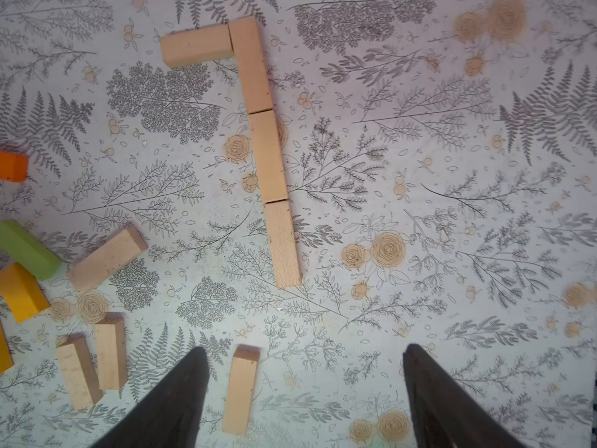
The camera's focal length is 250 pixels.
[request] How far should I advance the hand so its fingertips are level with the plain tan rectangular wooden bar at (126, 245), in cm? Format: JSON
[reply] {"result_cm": 18.0}
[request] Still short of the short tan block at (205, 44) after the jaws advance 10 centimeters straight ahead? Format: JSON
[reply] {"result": true}
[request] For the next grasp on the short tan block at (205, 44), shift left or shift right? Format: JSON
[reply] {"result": "left"}
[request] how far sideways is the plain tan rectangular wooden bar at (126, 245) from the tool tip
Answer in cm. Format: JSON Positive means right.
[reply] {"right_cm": -20.5}
